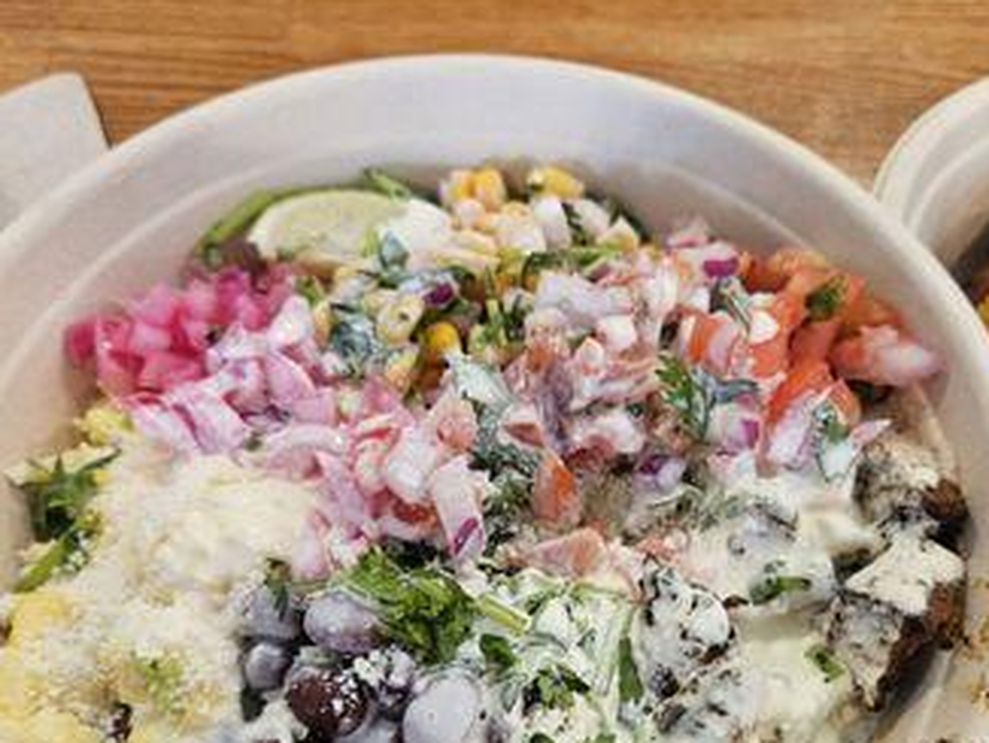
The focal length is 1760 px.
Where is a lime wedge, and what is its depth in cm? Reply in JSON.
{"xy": [341, 225], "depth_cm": 33.5}
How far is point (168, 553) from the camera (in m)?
0.280
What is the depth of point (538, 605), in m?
0.278
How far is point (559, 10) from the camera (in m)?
0.414
